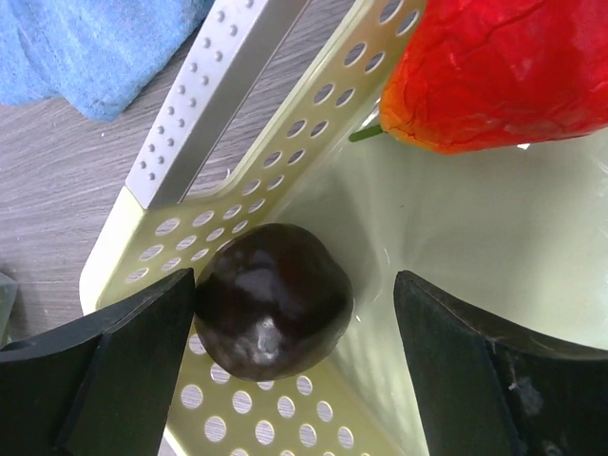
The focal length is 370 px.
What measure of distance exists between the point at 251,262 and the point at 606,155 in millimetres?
119

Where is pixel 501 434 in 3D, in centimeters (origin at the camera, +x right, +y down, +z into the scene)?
(4.0, 4.0, 7.3)

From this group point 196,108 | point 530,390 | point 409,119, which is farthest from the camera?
point 409,119

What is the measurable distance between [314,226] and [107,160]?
152 millimetres

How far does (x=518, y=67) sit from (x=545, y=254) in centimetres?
7.9

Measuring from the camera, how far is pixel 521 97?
8.0 cm

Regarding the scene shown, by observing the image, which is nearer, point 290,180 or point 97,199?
point 290,180

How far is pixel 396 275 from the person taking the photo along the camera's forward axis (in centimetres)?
15.2

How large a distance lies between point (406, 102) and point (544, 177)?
0.06 meters

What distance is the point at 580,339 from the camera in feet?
0.43

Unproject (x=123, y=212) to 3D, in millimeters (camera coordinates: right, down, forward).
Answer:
(-52, -6, 109)

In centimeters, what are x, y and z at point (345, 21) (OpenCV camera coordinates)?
(1.2, -5.4, 9.5)

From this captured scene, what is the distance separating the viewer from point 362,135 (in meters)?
0.15

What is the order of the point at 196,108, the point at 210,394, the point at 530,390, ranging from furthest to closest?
1. the point at 210,394
2. the point at 196,108
3. the point at 530,390

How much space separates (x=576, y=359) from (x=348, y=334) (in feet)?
0.43

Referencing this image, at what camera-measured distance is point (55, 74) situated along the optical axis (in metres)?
0.19

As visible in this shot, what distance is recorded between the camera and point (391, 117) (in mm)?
118

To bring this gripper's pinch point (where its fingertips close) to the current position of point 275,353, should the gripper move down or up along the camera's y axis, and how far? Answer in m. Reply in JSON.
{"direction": "down", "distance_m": 0.025}

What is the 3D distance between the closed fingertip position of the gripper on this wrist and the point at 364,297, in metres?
0.04

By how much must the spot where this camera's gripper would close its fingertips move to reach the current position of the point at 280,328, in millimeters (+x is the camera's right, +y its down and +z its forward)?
(-4, 15, -21)

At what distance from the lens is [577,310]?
0.13 meters

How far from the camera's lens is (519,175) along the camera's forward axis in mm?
127

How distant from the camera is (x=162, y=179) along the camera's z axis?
0.320ft

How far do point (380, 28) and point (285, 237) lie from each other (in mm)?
75

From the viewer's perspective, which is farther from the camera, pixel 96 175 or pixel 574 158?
pixel 96 175

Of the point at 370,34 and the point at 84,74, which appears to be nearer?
the point at 370,34

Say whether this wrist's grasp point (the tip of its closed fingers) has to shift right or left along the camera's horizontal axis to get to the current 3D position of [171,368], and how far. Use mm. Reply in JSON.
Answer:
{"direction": "left", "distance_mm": 40}
